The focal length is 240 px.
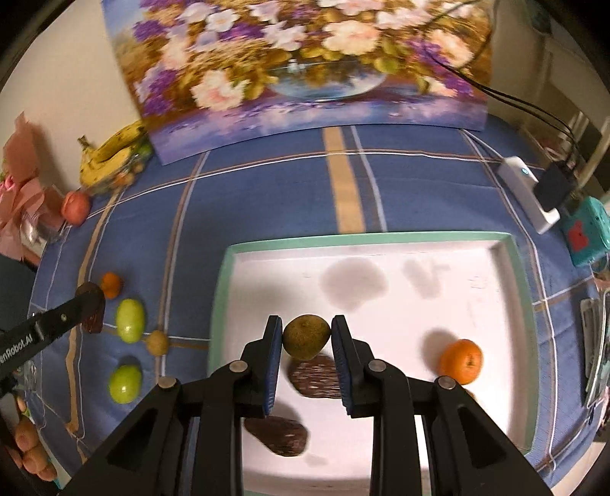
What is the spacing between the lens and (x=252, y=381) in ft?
0.233

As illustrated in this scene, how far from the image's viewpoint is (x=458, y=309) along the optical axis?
0.589 ft

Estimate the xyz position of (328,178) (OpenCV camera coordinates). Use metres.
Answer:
(0.029, -0.096, 0.258)

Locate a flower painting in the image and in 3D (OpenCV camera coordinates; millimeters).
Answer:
(305,65), at (2, -266, 235)

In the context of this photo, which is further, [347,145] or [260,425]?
[347,145]

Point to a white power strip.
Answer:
[528, 193]

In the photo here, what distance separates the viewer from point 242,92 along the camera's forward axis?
0.265 m

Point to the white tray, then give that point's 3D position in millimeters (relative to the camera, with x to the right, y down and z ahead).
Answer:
(381, 240), at (69, -18, 199)

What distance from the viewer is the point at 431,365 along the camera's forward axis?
164mm

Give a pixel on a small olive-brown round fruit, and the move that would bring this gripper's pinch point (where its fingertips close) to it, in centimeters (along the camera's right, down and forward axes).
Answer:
(306, 336), offset (0.0, 0.1, -1.7)

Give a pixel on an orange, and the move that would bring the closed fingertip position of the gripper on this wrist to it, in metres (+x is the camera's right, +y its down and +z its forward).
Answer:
(460,361), offset (0.116, 0.039, 0.006)

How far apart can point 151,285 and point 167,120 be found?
264 mm

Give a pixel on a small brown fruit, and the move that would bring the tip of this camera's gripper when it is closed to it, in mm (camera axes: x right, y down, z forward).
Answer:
[157, 342], offset (-148, 45, 62)

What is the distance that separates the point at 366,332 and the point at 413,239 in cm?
9.2

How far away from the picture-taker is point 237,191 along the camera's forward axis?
0.904 ft

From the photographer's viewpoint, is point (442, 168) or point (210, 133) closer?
point (442, 168)

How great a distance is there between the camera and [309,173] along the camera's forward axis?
268 mm

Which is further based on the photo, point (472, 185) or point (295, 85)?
point (295, 85)

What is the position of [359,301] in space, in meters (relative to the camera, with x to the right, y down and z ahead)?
(0.048, 0.035, 0.199)

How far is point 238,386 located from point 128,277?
28.3 cm

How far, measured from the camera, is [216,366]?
17.1 cm

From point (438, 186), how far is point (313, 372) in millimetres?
244

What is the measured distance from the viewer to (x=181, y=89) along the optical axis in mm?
245
